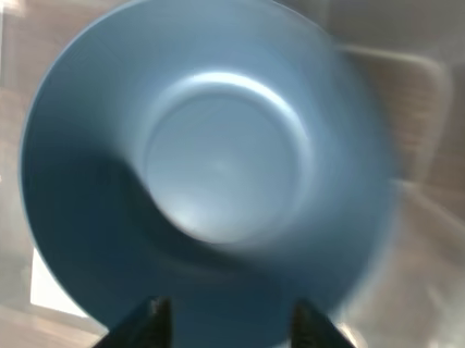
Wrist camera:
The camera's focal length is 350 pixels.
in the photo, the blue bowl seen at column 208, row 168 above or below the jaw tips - above
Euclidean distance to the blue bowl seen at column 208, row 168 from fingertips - 13.5 cm
